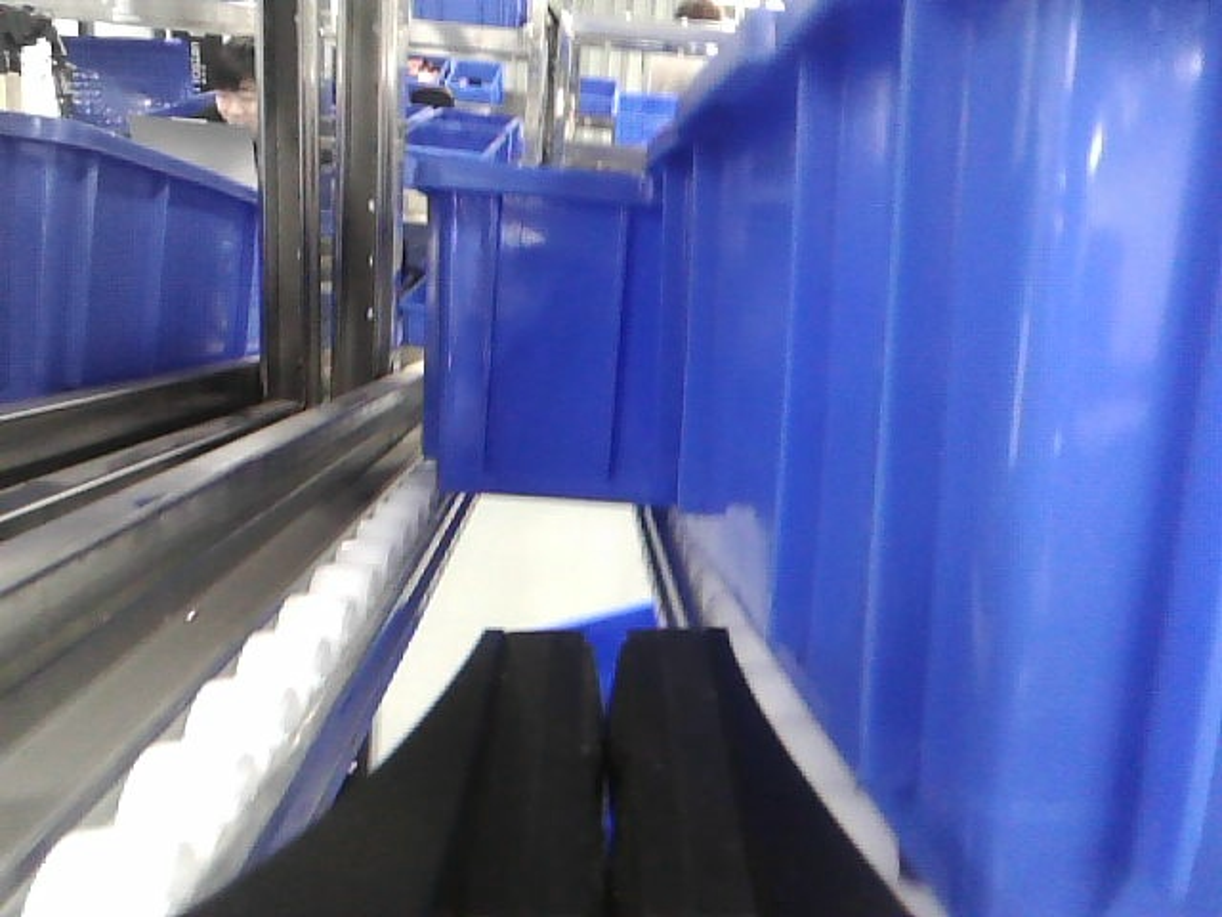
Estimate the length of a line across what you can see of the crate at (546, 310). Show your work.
Real size ~ 17.4 cm
Edge pixels: (542, 169), (552, 495)
Size in the image = sqrt((552 - 542)**2 + (495 - 169)**2) = 326 px
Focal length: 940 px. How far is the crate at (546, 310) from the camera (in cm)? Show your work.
Distance from the camera = focal length * real size / size in the image = 940 * 17.4 / 326 = 50.2 cm
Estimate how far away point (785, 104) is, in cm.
26.6
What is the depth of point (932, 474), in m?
0.188
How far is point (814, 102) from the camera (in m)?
0.234
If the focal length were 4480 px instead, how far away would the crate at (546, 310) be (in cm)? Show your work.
Distance from the camera = focal length * real size / size in the image = 4480 * 17.4 / 326 = 239.1 cm
